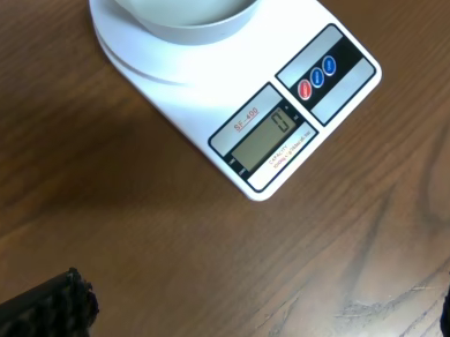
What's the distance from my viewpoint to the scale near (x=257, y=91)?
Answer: 0.284 m.
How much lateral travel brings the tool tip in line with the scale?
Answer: Left 0.010 m.
